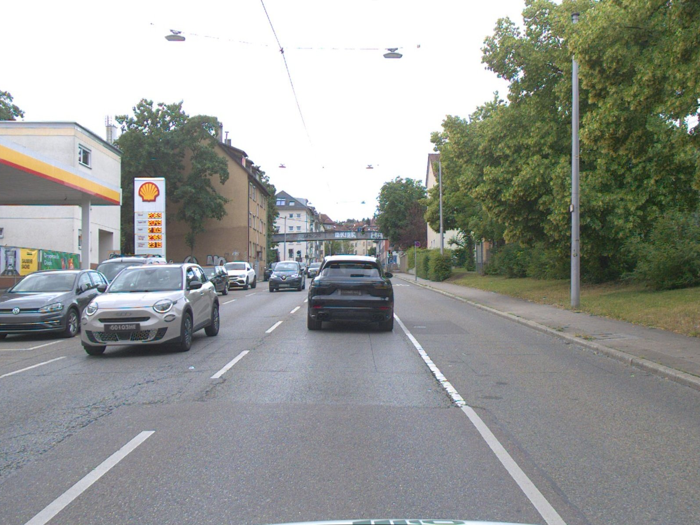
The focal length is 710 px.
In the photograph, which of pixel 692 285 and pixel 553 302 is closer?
pixel 692 285

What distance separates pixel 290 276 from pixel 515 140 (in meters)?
15.7

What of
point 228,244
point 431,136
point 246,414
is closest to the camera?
point 246,414

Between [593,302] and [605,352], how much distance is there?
8.83 meters

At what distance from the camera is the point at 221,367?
34.4ft

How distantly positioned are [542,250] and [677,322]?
16871mm

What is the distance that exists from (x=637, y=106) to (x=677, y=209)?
1007cm

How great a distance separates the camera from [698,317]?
1453 cm

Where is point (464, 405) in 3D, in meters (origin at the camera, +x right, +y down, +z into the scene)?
(1.28, 1.52, 7.87)

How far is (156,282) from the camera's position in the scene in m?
14.9

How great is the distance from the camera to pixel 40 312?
15.1 m

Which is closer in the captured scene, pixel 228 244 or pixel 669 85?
pixel 669 85

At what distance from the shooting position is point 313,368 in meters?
10.4

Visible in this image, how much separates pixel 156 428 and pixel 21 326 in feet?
33.1

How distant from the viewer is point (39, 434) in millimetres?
6585

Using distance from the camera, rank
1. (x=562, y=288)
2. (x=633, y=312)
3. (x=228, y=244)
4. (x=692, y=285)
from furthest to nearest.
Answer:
1. (x=228, y=244)
2. (x=562, y=288)
3. (x=692, y=285)
4. (x=633, y=312)

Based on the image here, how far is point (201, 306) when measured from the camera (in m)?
13.6

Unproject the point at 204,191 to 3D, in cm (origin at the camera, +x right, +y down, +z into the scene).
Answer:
(-1347, -624, 6606)

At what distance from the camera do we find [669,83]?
1388 centimetres

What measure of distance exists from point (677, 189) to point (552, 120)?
17.7 ft

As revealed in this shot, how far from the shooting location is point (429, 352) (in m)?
12.5

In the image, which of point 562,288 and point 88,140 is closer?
point 562,288

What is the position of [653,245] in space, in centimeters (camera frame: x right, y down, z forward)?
(944, -51, 2168)
